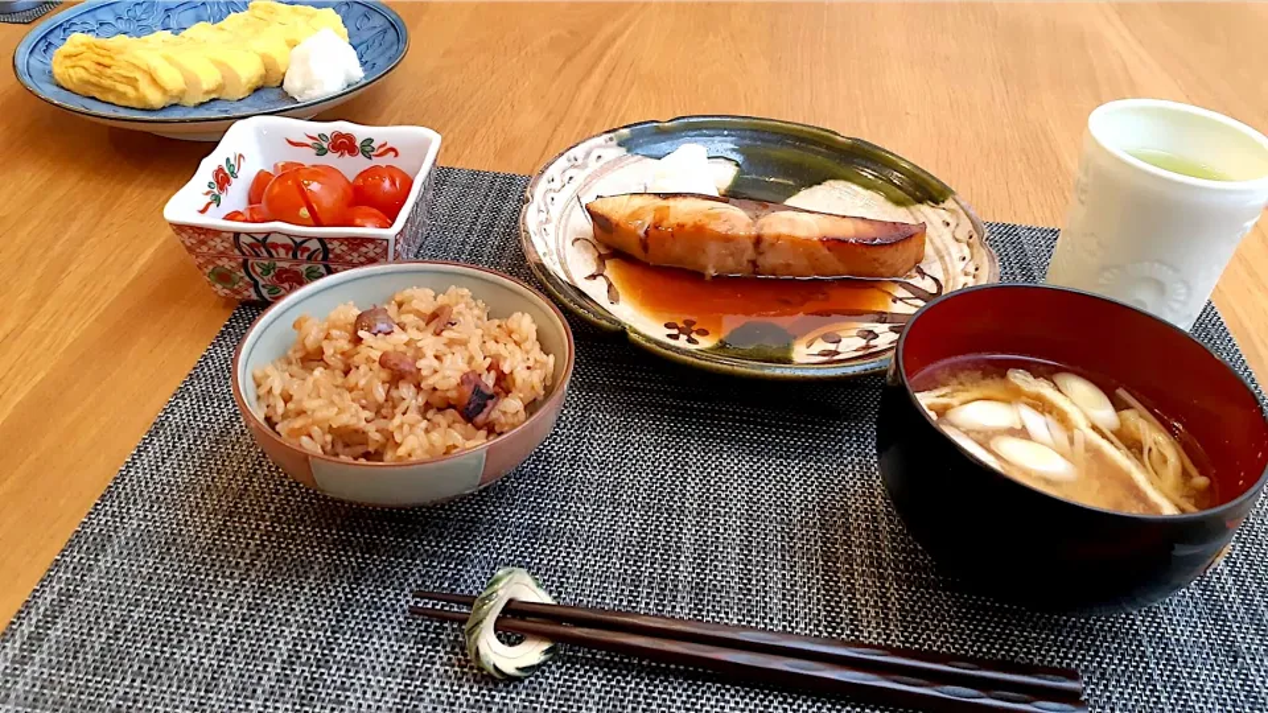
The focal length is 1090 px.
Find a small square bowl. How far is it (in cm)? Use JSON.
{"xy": [289, 243], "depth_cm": 44.7}
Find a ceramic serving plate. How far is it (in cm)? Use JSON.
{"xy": [750, 303], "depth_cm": 47.6}
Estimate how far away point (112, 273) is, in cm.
49.4
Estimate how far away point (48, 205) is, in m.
0.540
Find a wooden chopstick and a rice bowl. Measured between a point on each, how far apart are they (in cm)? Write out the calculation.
Wooden chopstick: at (799, 648), depth ≈ 34.1 cm
Rice bowl: at (386, 417), depth ≈ 37.0 cm
Gap across the image ≈ 15.3 cm
Depth gap = 37.0 - 34.1 = 2.9 cm
Straight-line distance = √(gap across the image² + depth gap²) = √(15.3² + 2.9²) = 15.6 cm
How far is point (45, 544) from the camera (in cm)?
37.0
